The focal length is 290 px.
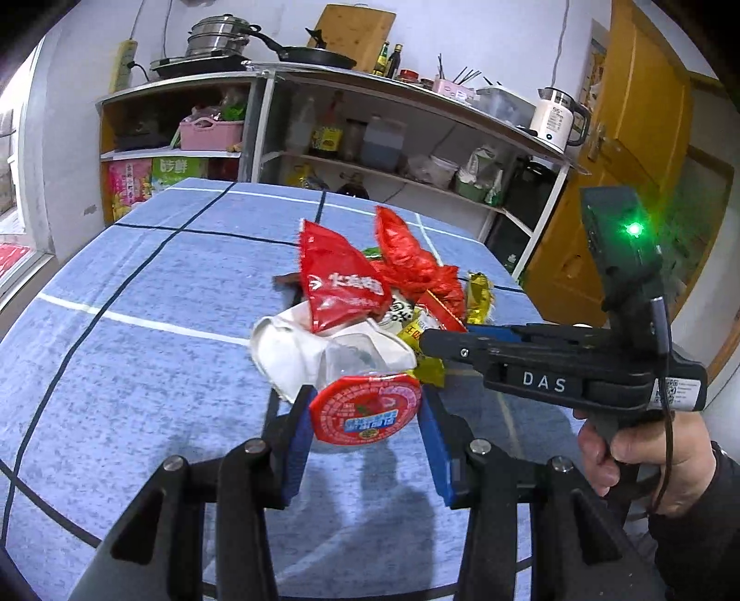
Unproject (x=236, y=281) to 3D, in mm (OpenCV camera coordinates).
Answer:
(-113, -31, 229)

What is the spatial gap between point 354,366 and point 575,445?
0.673ft

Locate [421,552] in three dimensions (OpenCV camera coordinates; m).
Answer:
(0.028, 0.118, 0.104)

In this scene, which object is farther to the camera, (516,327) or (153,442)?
(516,327)

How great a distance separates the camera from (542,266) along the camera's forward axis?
1051 mm

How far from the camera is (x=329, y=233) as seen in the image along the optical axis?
0.631 ft

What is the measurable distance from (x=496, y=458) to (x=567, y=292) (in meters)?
1.441

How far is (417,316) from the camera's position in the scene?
0.214 meters

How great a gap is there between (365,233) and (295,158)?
0.942 m

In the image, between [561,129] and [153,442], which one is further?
[561,129]

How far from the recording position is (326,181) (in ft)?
3.649

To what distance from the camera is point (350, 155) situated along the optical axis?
1010mm

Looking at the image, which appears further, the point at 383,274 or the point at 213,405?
the point at 383,274

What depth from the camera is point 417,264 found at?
0.232 meters

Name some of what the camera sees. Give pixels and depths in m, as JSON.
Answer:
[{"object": "round red foil lid", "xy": [365, 409], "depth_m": 0.101}, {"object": "blue cloth-covered counter", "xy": [138, 370], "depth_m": 0.136}, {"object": "white kettle", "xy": [555, 122], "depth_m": 0.606}]

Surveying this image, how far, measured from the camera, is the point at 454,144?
1.073m

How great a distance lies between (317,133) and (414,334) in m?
1.034

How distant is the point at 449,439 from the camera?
0.078 metres
